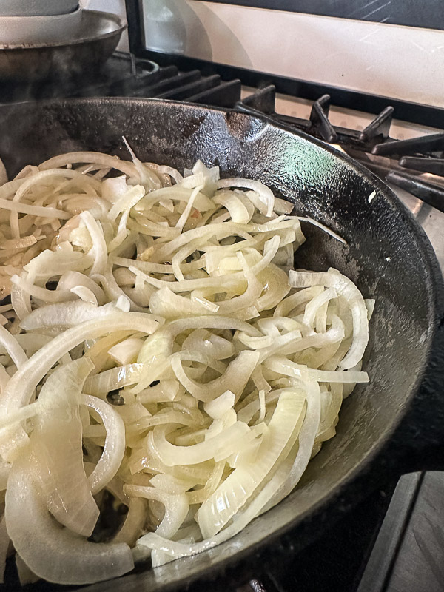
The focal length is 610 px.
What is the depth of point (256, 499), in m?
0.233
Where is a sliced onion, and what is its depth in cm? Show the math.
Location: (54, 539)
Opposite edges: (7, 496), (109, 578)
Apparent span = √((109 − 7)² + (578 − 496)²) = 131 px
True span ≈ 4.8 cm
Distance from the camera = focal length × true span ÷ apparent span = 610 × 4.8 ÷ 131 = 22.4 cm
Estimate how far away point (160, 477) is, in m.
0.250
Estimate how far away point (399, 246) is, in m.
0.293
